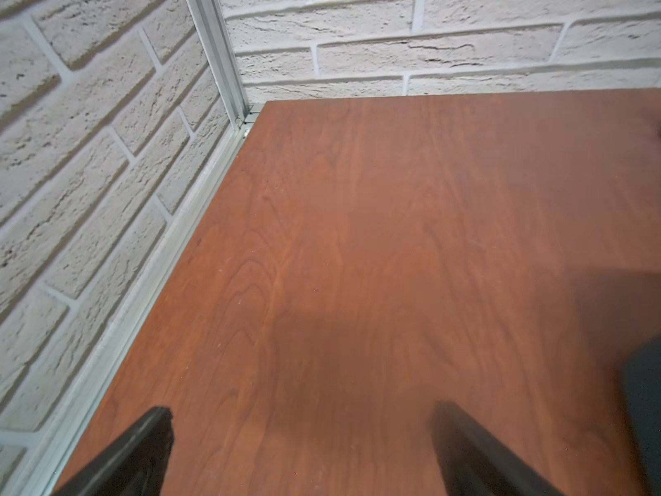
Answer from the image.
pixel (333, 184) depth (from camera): 353 mm
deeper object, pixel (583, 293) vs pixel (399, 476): pixel (583, 293)
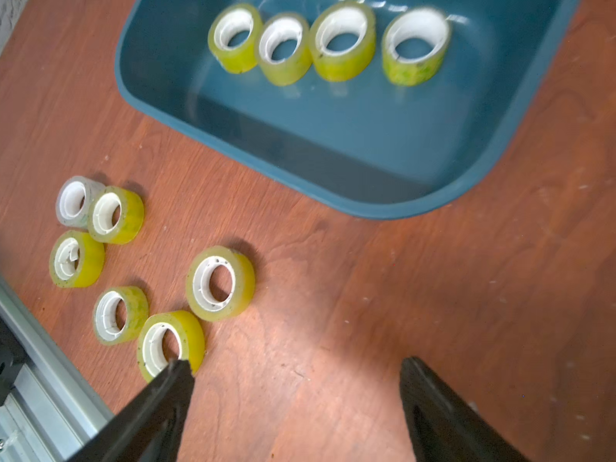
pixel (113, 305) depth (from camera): 216 mm
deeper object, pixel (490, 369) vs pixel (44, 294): pixel (44, 294)
